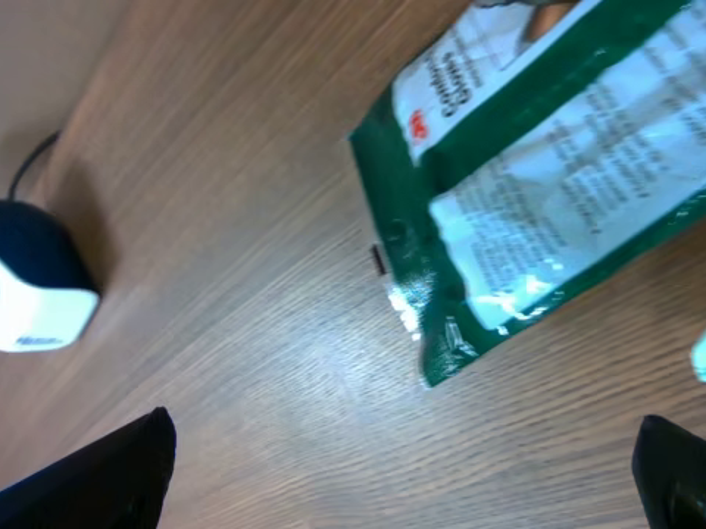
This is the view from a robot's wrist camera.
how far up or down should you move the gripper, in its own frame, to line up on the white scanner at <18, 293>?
down: 9.6 centimeters
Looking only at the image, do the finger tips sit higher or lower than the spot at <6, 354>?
lower
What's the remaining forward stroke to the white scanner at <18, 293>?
23.7 centimeters
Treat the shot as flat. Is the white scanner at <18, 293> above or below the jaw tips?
above
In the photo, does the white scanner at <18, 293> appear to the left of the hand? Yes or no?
yes
